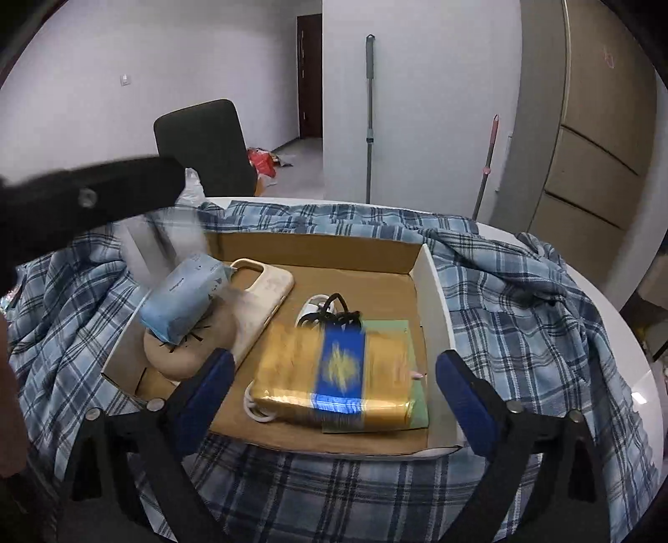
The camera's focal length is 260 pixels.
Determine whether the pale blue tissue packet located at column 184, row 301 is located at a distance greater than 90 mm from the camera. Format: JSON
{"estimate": true}
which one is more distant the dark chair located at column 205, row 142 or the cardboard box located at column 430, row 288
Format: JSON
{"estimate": "dark chair"}
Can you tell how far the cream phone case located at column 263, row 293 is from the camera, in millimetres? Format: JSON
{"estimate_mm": 225}
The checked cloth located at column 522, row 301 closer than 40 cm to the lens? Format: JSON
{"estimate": true}
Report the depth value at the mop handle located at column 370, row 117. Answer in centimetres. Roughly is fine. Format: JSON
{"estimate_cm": 105}
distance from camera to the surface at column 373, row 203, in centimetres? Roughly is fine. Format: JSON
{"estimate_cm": 135}
